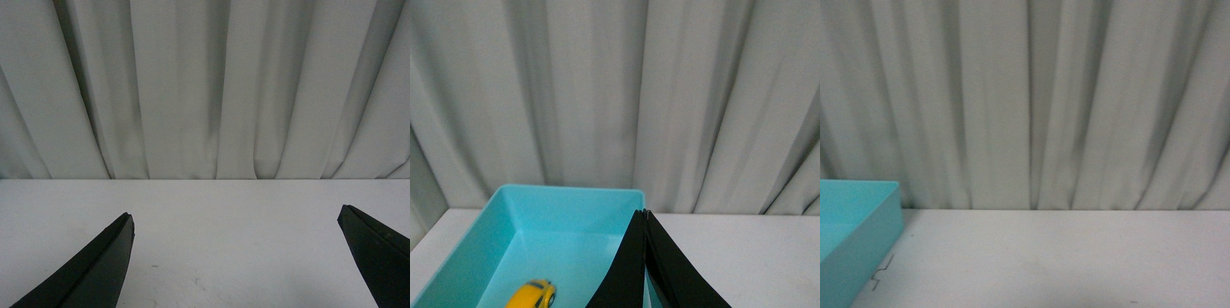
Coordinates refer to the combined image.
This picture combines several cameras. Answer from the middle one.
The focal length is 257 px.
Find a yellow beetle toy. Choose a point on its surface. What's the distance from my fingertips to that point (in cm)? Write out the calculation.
Where the fingertips would meet: pixel (637, 211), depth ≈ 10.2 cm
Yellow beetle toy: pixel (531, 294), depth ≈ 33.3 cm
Forward = object depth - fingertip depth = 33.3 - 10.2 = 23.1 cm
Right of the fingertips ≈ -11.8 cm
Down from the fingertips ≈ 15.8 cm
Distance = √(forward² + right² + down²) = √(23.1² + (-11.8)² + 15.8²) = 30.4 cm
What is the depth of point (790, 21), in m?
0.303
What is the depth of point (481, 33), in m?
0.329
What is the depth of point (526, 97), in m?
0.375
